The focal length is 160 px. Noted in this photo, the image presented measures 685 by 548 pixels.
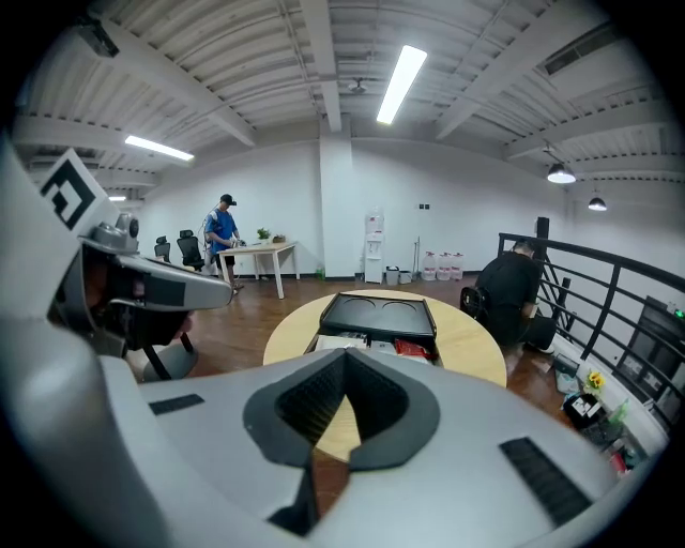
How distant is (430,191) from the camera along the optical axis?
2593 millimetres

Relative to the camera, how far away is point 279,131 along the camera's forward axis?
7.743 feet

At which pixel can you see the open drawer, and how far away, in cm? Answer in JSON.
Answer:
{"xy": [368, 344], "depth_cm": 31.8}

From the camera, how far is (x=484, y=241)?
8.867ft

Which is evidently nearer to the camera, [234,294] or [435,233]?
[234,294]

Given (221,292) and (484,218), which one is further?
(484,218)

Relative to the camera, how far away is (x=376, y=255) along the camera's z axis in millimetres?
2673

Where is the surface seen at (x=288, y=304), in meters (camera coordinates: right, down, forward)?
(-0.740, 0.454, 2.088)

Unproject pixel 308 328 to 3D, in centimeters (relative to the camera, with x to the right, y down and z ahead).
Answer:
(-9.7, 16.1, 43.4)

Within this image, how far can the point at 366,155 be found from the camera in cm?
249.5

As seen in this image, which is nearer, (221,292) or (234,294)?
(221,292)

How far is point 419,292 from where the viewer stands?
235.1 centimetres

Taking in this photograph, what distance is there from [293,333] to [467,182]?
12.386 ft

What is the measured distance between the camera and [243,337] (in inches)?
54.50

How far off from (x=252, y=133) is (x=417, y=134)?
3.07 meters

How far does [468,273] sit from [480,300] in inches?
104.98

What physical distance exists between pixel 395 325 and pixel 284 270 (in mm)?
3077

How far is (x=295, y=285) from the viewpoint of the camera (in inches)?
109.97
